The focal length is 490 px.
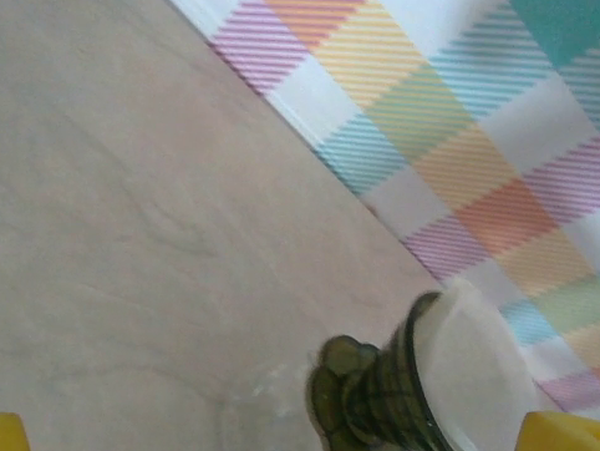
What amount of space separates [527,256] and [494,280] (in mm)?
58

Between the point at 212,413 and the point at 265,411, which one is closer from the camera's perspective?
the point at 212,413

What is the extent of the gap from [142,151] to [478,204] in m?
0.406

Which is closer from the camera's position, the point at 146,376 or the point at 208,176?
the point at 146,376

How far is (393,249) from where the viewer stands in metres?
0.647

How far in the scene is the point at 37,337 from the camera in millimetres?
284

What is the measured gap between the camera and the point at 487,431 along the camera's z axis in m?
0.231

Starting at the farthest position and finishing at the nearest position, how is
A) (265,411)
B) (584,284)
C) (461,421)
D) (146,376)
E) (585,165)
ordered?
(584,284), (585,165), (265,411), (146,376), (461,421)

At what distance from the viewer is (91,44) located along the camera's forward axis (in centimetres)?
42.8

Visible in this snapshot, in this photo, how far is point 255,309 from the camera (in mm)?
423

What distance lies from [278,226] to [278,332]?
11.6 centimetres

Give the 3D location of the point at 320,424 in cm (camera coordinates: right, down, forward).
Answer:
(1.2, 11.5, 27.8)

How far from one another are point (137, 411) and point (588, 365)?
2.267ft

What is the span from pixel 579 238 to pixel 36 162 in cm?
59.4

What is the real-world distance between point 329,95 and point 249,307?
27.6 centimetres

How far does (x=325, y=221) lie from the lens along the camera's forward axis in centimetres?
56.3

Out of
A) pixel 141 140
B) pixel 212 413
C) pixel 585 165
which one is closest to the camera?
pixel 212 413

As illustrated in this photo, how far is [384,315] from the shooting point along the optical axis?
1.840 feet

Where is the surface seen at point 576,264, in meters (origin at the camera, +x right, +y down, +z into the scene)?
(0.348, 0.050, 0.633)

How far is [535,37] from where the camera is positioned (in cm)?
49.0

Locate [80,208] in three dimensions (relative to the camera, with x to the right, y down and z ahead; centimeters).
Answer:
(-16.0, -1.2, 34.6)

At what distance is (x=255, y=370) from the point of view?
0.392 m

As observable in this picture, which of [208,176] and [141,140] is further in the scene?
[208,176]
